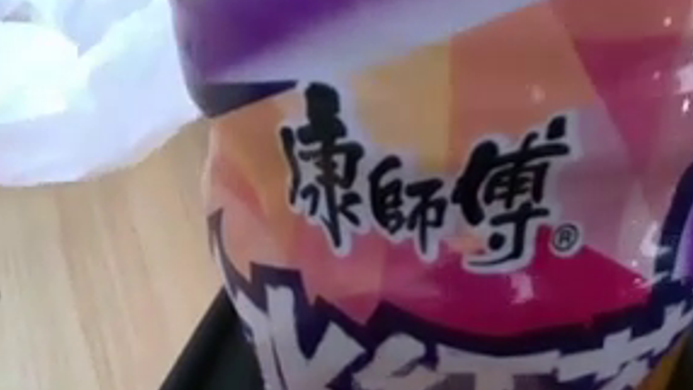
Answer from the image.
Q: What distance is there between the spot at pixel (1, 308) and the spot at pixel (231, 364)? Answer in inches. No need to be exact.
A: 9
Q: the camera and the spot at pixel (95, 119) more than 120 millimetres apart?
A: yep
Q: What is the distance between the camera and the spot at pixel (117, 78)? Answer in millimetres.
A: 292
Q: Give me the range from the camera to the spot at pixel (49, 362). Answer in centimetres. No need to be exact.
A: 31
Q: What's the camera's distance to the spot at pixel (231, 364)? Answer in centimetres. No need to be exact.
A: 10
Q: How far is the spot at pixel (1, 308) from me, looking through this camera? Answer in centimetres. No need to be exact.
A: 31
